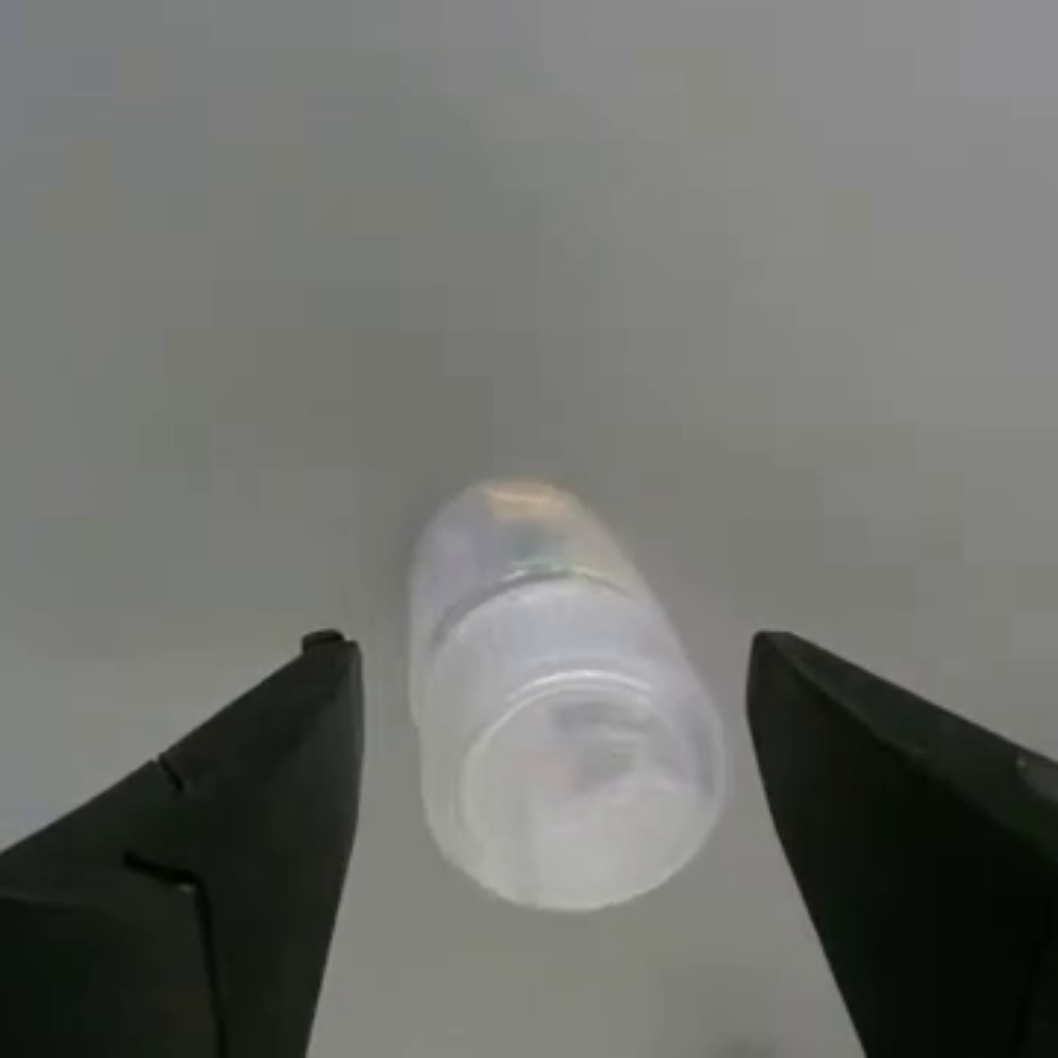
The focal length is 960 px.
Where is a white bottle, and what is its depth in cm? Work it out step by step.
Location: (568, 724)
Opposite edges: (416, 711), (693, 675)
Span in the image = sqrt((693 - 416)**2 + (711 - 675)**2) = 279 px
Actual span ~ 3.0 cm
Distance = focal length * actual span / span in the image = 960 * 3.0 / 279 = 10.3 cm
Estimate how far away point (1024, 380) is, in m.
0.14
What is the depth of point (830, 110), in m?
0.13
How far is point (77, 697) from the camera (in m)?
0.15
